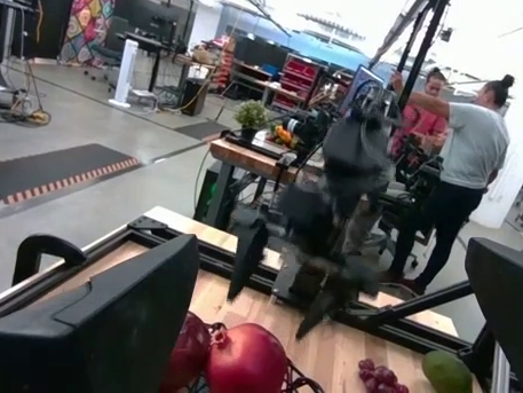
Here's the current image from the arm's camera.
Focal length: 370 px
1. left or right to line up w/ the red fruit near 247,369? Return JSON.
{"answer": "left"}
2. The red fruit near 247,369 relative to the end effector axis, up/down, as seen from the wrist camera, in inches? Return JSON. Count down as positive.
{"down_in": 8.5}
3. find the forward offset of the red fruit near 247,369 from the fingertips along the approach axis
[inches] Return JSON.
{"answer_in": 6.6}
